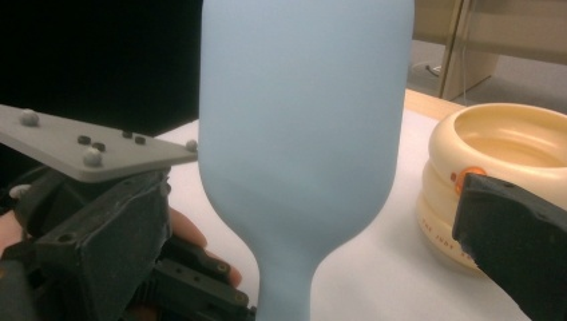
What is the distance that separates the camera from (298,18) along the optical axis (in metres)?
0.082

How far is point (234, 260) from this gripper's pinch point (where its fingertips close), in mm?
174

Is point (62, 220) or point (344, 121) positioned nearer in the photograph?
point (344, 121)

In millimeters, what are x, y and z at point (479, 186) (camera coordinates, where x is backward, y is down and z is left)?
(-80, 7, -54)

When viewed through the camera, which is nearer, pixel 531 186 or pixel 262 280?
pixel 262 280

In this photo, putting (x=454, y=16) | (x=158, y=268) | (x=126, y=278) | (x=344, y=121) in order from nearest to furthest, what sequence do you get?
1. (x=126, y=278)
2. (x=344, y=121)
3. (x=158, y=268)
4. (x=454, y=16)

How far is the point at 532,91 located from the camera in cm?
175.9

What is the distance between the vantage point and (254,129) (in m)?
0.091

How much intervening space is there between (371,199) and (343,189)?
0.012 m

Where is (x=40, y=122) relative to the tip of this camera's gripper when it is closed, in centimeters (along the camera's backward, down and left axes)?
(-0.3, -2.2, 10.6)

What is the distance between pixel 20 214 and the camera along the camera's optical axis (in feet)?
0.354

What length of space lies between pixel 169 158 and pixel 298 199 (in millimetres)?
64

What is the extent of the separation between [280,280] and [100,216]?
2.54 inches

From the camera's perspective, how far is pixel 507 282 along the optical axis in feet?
0.236

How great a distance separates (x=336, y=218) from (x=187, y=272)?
91 mm

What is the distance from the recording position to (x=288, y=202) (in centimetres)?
9.4

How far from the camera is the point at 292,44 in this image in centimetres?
8.4

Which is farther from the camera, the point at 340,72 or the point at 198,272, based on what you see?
the point at 198,272

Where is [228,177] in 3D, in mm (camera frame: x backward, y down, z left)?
(-98, 6, 18)

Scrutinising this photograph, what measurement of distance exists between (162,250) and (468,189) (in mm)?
145

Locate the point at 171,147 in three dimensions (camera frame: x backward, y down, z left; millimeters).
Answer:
(-137, -6, 53)

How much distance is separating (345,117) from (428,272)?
7.77 inches

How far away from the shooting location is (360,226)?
102 mm

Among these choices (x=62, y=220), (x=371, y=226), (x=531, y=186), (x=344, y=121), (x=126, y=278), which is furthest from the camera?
(x=371, y=226)

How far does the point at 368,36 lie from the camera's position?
8.3cm

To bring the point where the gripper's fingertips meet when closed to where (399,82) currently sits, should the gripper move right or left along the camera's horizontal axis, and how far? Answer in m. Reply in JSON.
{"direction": "right", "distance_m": 0.028}

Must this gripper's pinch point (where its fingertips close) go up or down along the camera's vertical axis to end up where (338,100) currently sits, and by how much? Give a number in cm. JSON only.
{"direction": "up", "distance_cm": 2.4}
